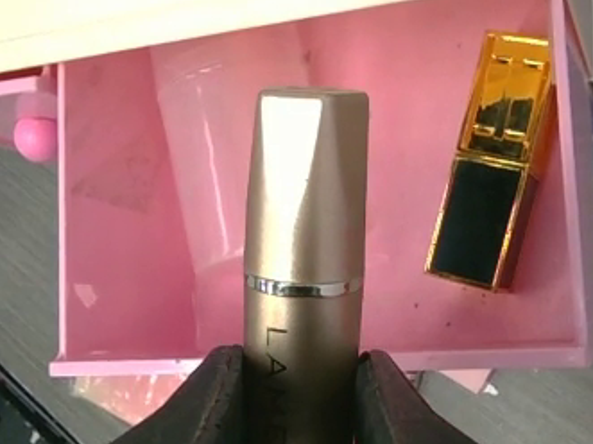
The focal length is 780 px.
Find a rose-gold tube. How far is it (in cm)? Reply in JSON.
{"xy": [303, 239], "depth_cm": 12.4}
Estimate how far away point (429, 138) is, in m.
0.24
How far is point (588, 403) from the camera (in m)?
0.38
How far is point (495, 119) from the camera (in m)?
0.23
